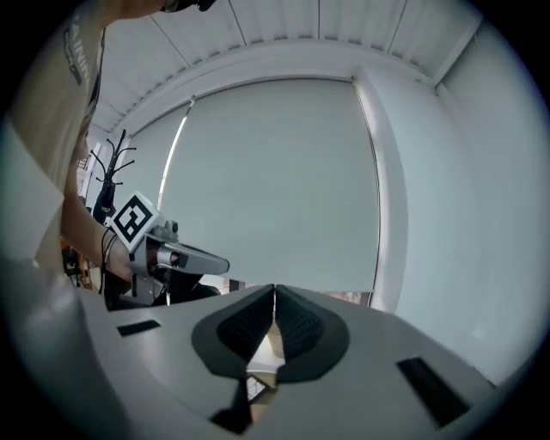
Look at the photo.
Seen from the camera, the surface at column 372, row 288 lies at a depth of 62.2cm.
The distance of the surface at column 283, row 173 from the surface at column 372, row 288 is about 89.5cm.
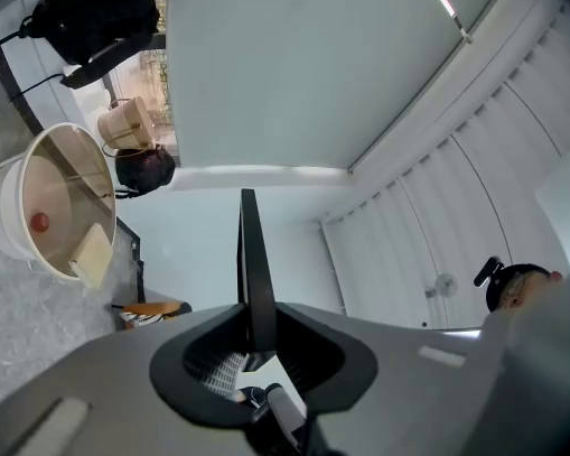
Seen from the camera, the surface at column 197, row 219 lies at a depth of 163.1cm.
The distance of the surface at column 227, row 205 from the surface at column 213, row 224 is about 47.6cm.
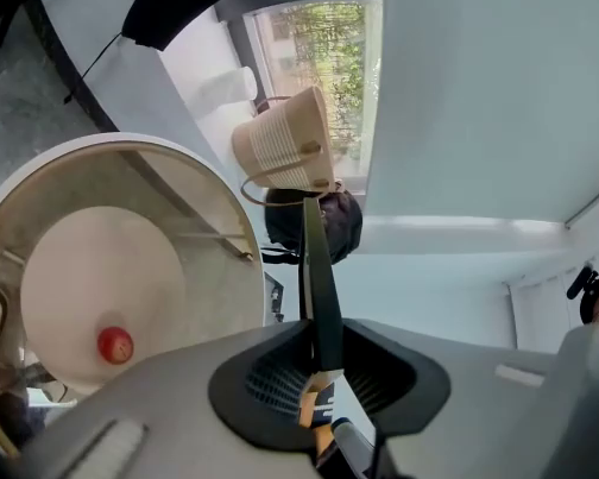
Seen from the camera, the surface at column 442, row 144 lies at a depth of 43.4cm.
The distance of the surface at column 365, row 239 from the surface at column 301, row 123 is about 65.4cm.
